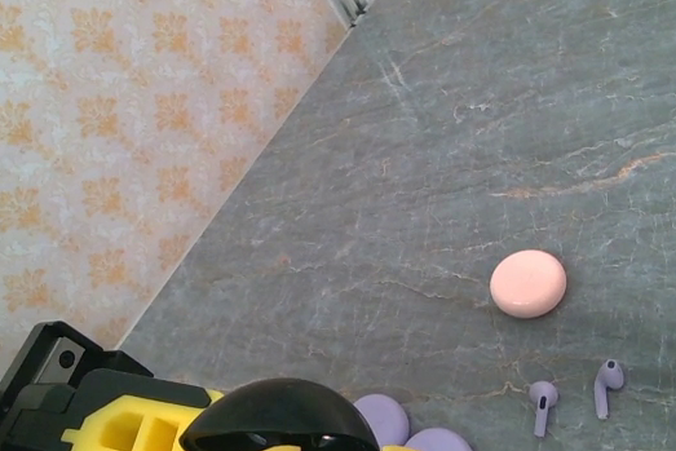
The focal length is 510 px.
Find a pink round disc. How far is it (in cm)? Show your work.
Pixel: (529, 278)
Edges: (490, 284), (565, 284)
Span in the image = 565 - 490 = 75 px
Physical span ≈ 4.8 cm
Distance from the camera = focal length * physical span / span in the image = 510 * 4.8 / 75 = 32.6 cm
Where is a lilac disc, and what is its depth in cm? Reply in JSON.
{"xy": [443, 445], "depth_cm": 30.7}
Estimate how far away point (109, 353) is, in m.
0.18
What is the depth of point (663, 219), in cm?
32.8
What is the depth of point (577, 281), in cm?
33.7
